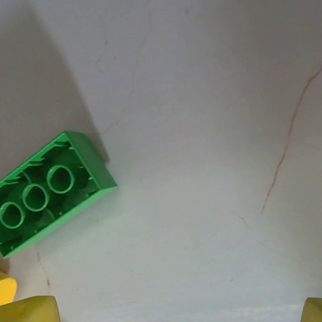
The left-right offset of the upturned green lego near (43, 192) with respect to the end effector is 6.6 centimetres to the left.
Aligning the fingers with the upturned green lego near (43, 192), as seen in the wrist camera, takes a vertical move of 0.5 centimetres up.
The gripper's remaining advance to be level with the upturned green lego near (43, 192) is 6.9 centimetres.
